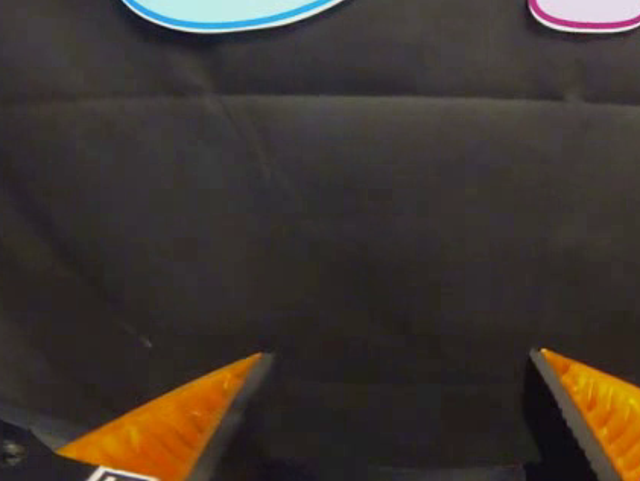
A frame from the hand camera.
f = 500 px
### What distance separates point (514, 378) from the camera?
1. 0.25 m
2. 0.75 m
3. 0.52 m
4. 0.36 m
3

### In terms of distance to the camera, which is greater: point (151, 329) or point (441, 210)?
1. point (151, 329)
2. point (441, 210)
1

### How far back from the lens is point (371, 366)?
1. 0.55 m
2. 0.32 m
1

